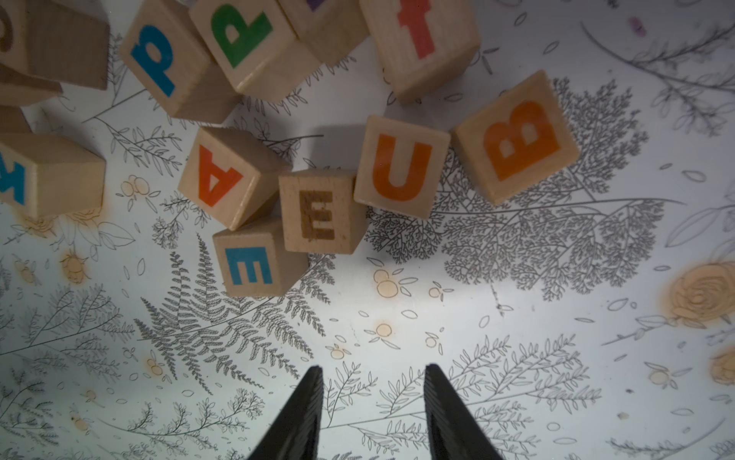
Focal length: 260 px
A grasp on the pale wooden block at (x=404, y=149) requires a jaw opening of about 29 mm.
